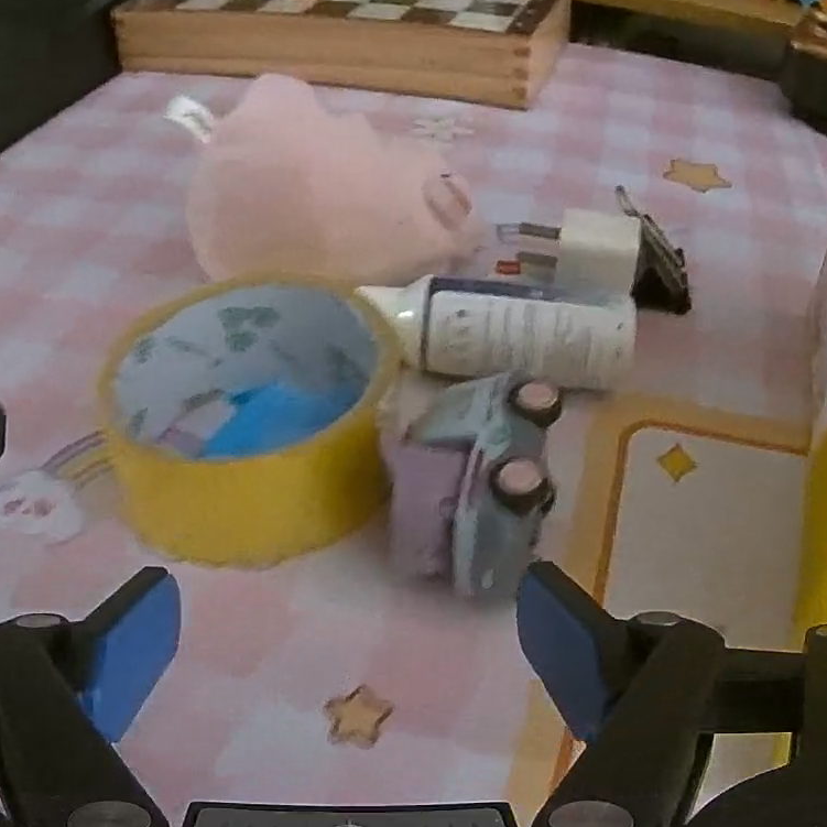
(1) Is the tape roll under 6 cm across? (yes/no)
Solution: No.
(2) Without touching the camera, which way should the tape roll be moved sideways so that it's centred horizontally in the frame?
Solution: right
